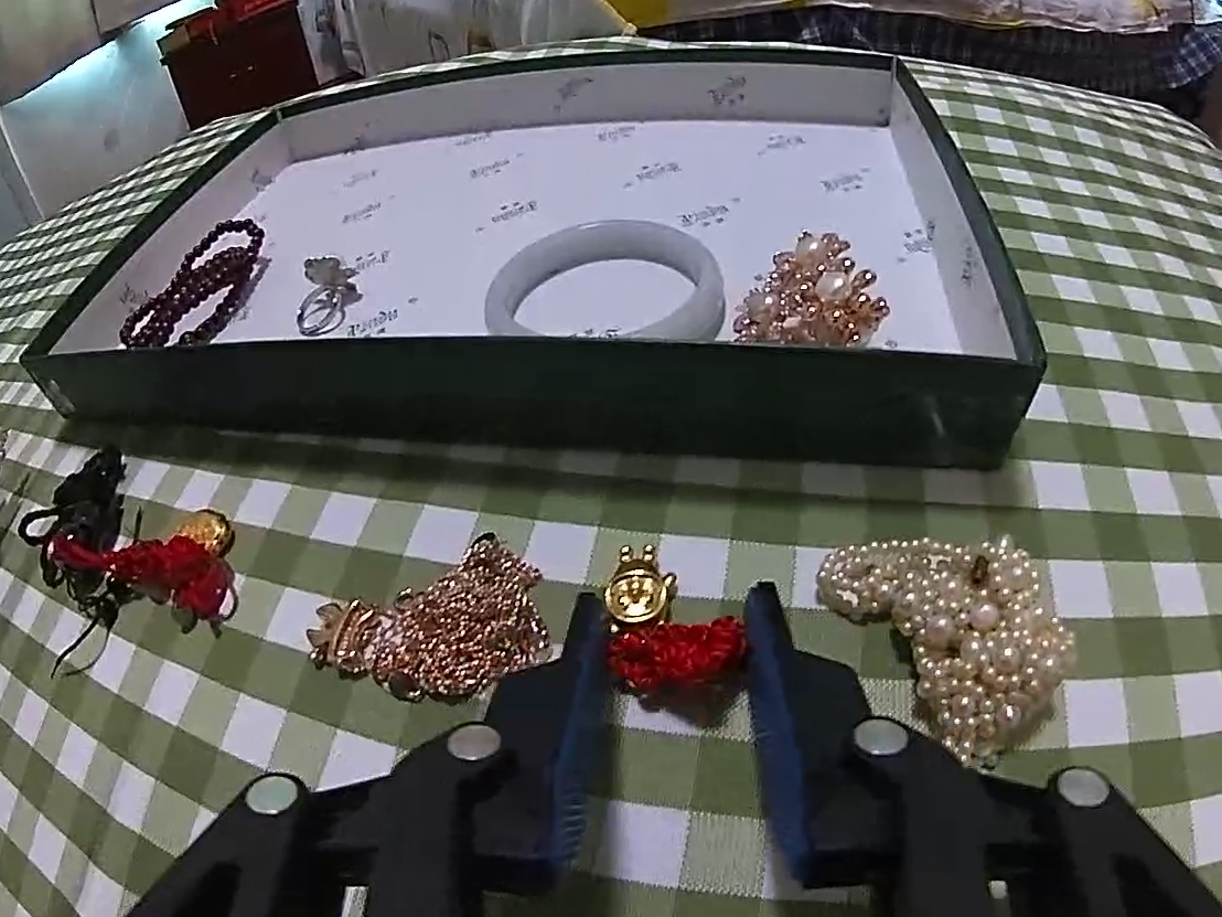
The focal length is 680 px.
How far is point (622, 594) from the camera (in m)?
0.130
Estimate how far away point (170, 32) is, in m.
1.313
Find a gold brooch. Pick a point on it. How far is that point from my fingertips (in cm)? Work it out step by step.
Where the fingertips would meet: pixel (677, 633), depth ≈ 12.9 cm
Gold brooch: pixel (636, 597), depth ≈ 12.9 cm
Ahead = object depth - fingertip depth = 12.9 - 12.9 = 0.0 cm
Right of the fingertips ≈ -0.8 cm
Down from the fingertips ≈ -0.7 cm
Straight-line distance = sqrt(ahead^2 + right^2 + down^2) = sqrt(0.0^2 + (-0.8)^2 + (-0.7)^2) = 1.1 cm
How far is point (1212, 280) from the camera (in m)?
0.199
